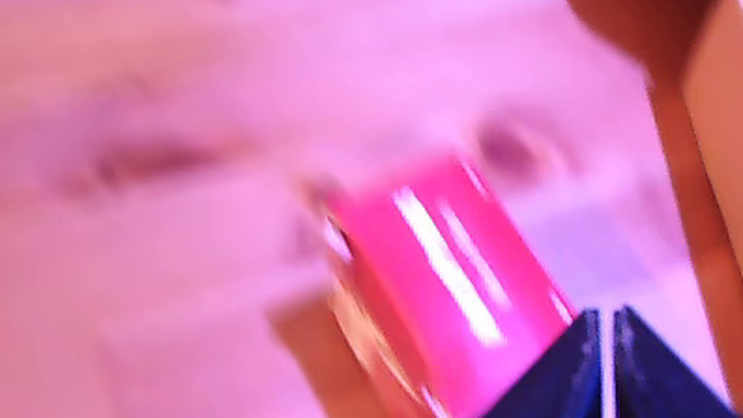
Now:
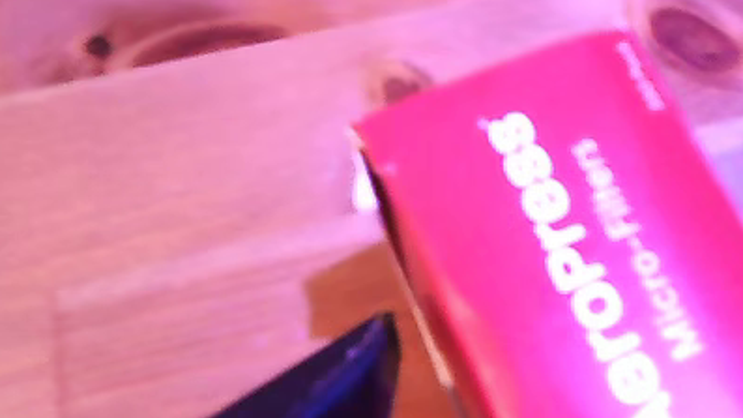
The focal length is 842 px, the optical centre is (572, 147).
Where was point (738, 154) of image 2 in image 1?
[535, 217]
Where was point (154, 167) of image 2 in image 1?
[155, 247]
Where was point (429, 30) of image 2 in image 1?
[333, 150]
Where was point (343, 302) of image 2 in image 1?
[291, 323]
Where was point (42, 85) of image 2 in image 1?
[67, 198]
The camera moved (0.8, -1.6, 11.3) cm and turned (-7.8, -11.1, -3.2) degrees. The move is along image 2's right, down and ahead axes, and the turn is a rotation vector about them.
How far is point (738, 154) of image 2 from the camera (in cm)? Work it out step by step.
Match in image 1: (535, 217)
Lens distortion: small
Without the rotation = (535, 217) rotated by (7.8, 11.1, 3.2) degrees = (699, 104)
Shift in y = 104 − 154 = -50 px
Pixels from centre = 104 − 147 = -43 px
Depth = (focal length × move down − pixels from centre × move ahead) / shift = (842 × (-1.6) − (-43) × 11.3) / (-50) = (-1347.2 − (-485.9)) / (-50) = -861.3 / (-50) = 17.2 cm
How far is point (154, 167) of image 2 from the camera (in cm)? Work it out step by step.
Match in image 1: (155, 247)
Lens distortion: small
Without the rotation = (155, 247) rotated by (7.8, 11.1, 3.2) degrees = (343, 111)
Shift in x = 343 − 154 = 189 px
Pixels from centre = 343 − 572 = -229 px
Depth = (focal length × move right − pixels from centre × move ahead) / shift = (842 × 0.8 − (-229) × 11.3) / 189 = (673.6 − (-2587.7)) / 189 = 3261.3 / 189 = 17.3 cm
